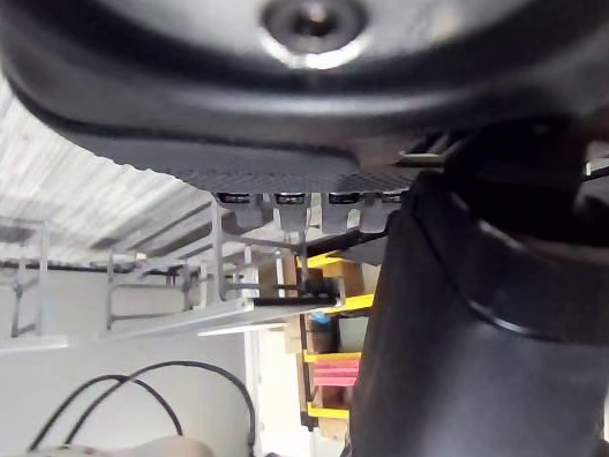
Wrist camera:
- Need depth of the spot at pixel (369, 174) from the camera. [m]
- 0.075 meters
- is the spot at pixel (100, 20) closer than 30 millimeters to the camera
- no
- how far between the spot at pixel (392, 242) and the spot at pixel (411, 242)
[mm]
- 8 millimeters
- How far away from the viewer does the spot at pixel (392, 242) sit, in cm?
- 6.9 centimeters
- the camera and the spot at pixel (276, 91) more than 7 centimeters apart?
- no
